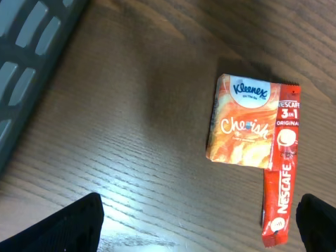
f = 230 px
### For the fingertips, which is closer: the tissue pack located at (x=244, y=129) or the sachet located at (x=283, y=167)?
tissue pack

